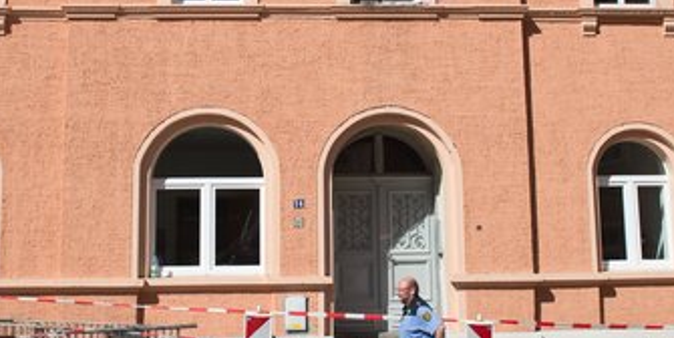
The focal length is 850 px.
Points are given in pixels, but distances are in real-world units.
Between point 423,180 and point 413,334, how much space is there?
410 cm

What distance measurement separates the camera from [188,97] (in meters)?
10.8

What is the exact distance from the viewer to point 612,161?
11.8 meters

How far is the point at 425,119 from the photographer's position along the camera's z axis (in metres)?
11.1

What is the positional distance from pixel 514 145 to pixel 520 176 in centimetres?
40

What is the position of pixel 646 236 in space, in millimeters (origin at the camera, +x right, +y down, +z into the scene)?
(4201, 917, 11781)

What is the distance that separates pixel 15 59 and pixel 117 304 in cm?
351

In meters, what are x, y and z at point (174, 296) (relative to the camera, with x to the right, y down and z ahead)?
(-2.06, 1.62, 10.59)

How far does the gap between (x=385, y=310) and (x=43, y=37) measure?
229 inches

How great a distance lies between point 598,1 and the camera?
475 inches

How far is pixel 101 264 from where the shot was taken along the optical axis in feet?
34.3

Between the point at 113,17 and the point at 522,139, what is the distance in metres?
5.54

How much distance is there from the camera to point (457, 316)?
10.9 m

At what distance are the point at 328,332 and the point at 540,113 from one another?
402cm

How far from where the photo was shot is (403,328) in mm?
7978

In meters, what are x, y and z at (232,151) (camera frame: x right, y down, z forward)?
(-1.39, -0.23, 11.16)

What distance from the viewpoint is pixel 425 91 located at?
11120mm

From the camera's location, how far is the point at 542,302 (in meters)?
11.0
